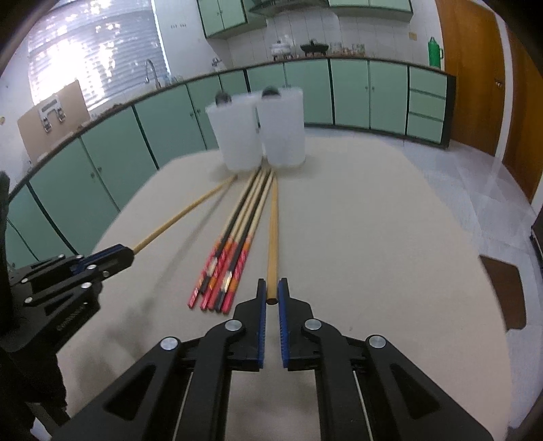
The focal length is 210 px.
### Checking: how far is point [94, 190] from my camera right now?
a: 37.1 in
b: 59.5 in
a

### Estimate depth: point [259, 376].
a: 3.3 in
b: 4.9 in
b

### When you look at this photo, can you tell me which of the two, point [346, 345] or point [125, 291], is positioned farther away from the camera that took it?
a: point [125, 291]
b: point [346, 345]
a

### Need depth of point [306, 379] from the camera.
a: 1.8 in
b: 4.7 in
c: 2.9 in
b

